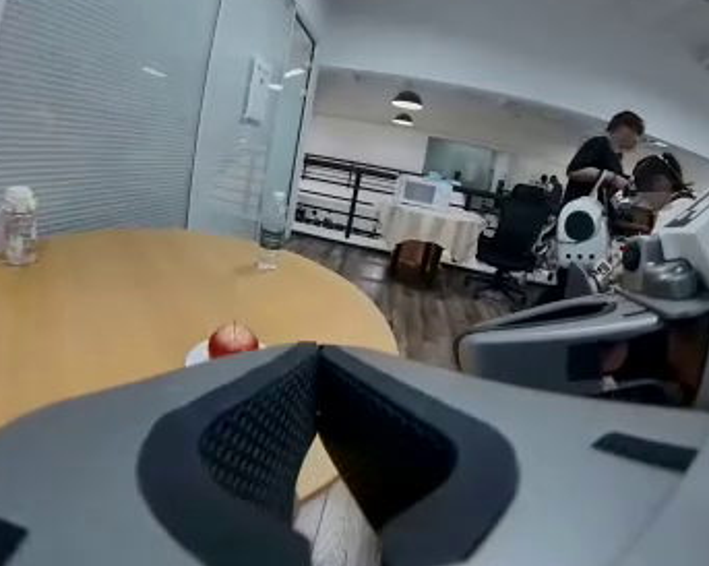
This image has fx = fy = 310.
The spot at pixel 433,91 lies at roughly 420.8 cm from the camera.
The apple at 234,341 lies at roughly 45.0 cm from the camera.
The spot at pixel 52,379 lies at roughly 33.7 cm from the camera.
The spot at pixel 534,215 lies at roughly 292.9 cm from the camera.
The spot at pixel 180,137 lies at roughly 125.6 cm from the camera.
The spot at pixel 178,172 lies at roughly 134.0 cm from the camera.
